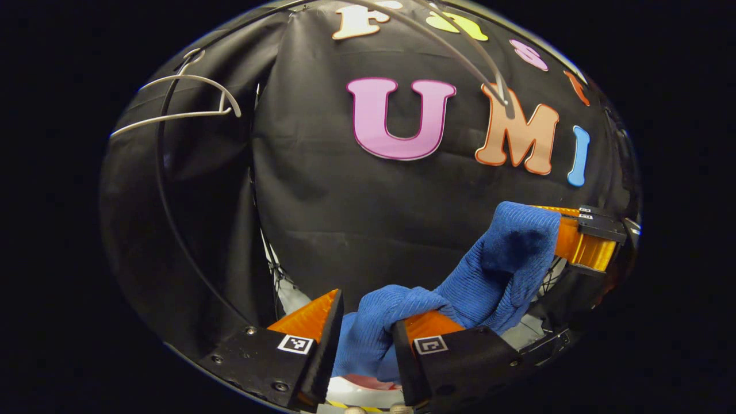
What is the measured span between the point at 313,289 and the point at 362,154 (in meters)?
0.660

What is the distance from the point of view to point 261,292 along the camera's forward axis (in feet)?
1.978

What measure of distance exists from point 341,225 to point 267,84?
65.4 cm

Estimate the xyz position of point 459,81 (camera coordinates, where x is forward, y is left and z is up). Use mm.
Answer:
(347, -259, 405)

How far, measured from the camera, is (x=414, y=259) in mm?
574

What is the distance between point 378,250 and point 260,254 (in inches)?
18.25

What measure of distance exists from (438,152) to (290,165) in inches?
17.36

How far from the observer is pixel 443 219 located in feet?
1.660

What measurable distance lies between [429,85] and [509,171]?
0.360 metres

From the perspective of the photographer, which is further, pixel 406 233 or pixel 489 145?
pixel 406 233

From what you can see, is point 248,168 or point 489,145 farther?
point 248,168

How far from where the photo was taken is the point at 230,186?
1.577ft

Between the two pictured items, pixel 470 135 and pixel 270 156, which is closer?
pixel 470 135

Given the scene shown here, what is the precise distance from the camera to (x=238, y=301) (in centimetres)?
47.3

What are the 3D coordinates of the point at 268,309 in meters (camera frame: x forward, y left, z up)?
(0.625, 0.442, -0.509)

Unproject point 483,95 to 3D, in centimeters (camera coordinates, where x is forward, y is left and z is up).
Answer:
(34.5, -32.9, 36.4)

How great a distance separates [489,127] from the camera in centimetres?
37.3

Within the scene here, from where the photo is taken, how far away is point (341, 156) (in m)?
0.497

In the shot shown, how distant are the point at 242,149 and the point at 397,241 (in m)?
0.624

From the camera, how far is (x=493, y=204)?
1.506 feet

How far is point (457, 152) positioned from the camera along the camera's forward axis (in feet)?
1.409
